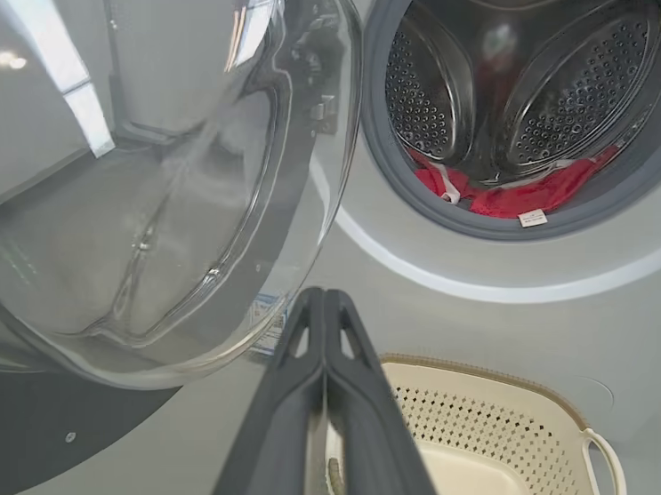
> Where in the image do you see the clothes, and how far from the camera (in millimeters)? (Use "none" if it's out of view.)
(510,195), 463 millimetres
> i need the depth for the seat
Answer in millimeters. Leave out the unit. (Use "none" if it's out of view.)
none
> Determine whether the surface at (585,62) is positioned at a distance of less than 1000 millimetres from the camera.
Yes.
